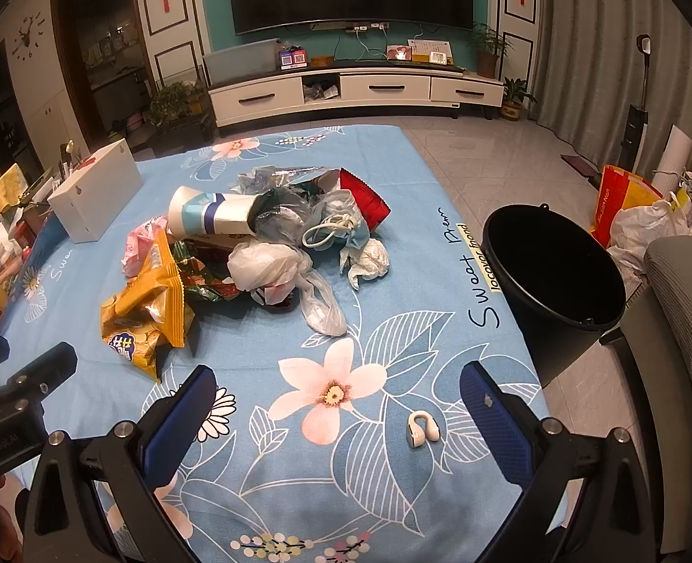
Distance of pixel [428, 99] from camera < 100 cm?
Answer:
No.
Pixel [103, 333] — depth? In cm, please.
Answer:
18.8 cm.
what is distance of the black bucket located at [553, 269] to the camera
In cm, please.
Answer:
37.4 cm.
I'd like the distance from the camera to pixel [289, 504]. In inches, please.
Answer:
6.2 in.
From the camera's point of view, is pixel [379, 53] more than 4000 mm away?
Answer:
No.
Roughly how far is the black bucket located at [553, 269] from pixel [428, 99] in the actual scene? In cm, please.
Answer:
174.3 cm.
